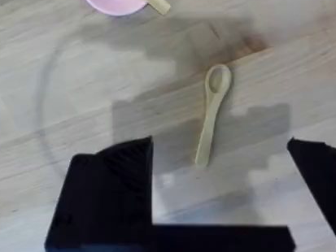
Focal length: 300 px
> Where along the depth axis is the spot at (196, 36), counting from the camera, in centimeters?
The depth is 29.8 cm.
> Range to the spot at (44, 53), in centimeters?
The spot at (44, 53) sits about 29.6 cm away.
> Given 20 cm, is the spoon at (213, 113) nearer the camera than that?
no
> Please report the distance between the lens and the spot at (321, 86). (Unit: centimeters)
31.2 cm, roughly.
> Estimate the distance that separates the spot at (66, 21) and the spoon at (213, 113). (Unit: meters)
About 0.175 m, straight-line.
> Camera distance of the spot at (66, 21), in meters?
0.291 m.
